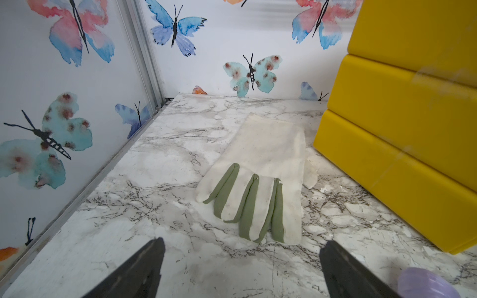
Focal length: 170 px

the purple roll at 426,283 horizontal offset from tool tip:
right by 15.9 cm
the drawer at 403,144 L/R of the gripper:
right
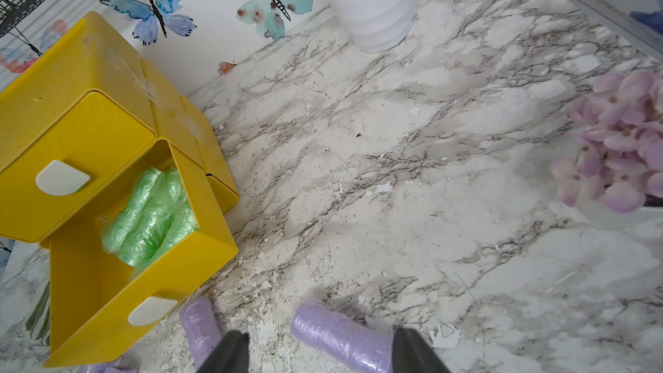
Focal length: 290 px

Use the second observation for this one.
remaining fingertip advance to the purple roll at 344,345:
11.2 cm
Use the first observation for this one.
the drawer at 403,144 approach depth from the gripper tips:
11.7 cm
